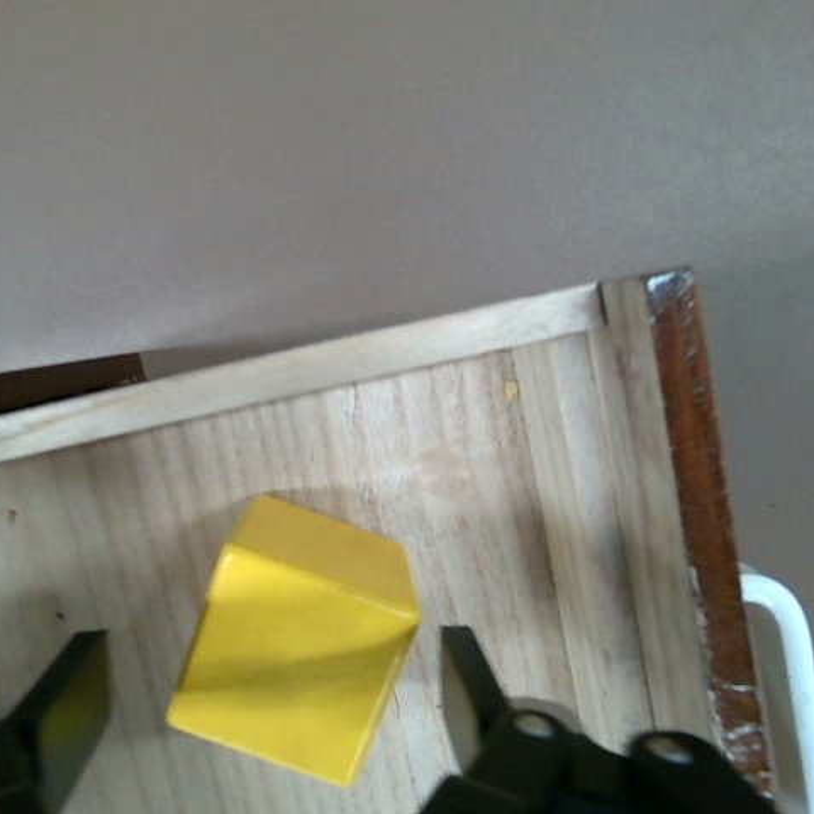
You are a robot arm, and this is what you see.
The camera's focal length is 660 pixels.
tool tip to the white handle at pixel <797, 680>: 0.135 m
